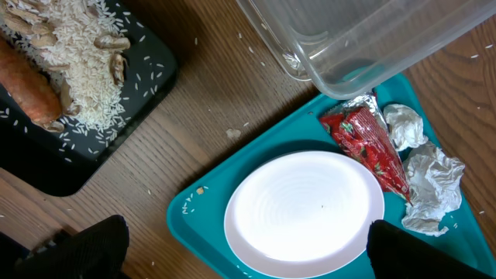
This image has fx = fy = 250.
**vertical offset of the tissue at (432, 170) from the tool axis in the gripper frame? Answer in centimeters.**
6.7 cm down

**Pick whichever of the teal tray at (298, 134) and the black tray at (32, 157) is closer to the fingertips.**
The teal tray

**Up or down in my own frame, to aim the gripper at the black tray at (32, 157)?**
Down

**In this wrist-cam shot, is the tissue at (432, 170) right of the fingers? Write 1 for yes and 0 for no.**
1

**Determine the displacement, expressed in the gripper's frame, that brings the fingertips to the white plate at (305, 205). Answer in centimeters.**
6.8 cm to the right, 13.1 cm down, 16.6 cm forward

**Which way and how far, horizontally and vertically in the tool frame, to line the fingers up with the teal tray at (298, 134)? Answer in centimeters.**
5.3 cm to the right, 4.1 cm down

